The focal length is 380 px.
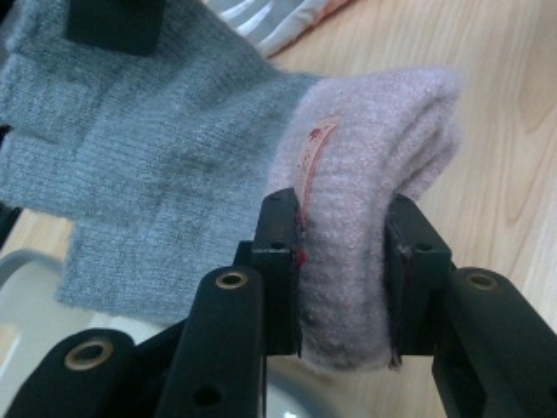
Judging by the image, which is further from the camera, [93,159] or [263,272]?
[93,159]

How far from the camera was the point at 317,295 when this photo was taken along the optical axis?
0.090 meters

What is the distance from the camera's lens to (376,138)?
95 mm

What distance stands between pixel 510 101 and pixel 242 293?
23.4 cm

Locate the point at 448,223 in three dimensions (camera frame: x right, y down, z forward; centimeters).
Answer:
(10.1, 0.9, 21.8)

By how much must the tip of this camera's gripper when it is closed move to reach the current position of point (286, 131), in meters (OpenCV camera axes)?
(-0.013, -0.036, 0.024)

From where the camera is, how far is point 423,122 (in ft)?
0.344

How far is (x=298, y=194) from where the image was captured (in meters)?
0.101

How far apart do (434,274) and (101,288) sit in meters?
0.085

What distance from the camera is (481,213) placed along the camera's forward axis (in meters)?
0.212

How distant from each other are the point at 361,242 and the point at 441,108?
2.07 inches

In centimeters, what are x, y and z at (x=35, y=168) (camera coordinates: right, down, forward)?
(-7.0, -1.2, 11.3)

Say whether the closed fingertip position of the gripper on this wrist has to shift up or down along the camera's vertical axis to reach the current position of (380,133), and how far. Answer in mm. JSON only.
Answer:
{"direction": "up", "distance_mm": 27}

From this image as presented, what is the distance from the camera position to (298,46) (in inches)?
13.06

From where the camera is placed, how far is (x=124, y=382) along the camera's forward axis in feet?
0.181

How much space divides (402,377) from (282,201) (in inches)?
6.07

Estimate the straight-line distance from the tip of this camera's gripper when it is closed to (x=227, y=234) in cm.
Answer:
3.8

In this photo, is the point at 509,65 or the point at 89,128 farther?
the point at 509,65

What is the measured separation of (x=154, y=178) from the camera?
11.4 centimetres

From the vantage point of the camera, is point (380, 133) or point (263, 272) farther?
point (380, 133)

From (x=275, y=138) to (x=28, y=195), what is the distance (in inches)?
3.16

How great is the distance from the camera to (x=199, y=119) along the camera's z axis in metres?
0.123

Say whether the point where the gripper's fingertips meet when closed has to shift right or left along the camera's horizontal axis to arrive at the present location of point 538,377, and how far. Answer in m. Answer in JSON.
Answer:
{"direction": "right", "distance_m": 0.018}

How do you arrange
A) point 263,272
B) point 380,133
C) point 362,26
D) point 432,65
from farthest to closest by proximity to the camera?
point 362,26 > point 432,65 > point 380,133 > point 263,272

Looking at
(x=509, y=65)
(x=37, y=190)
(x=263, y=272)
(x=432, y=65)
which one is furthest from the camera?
(x=432, y=65)

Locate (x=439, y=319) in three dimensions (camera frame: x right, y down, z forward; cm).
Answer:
(3.2, 2.2, 7.4)
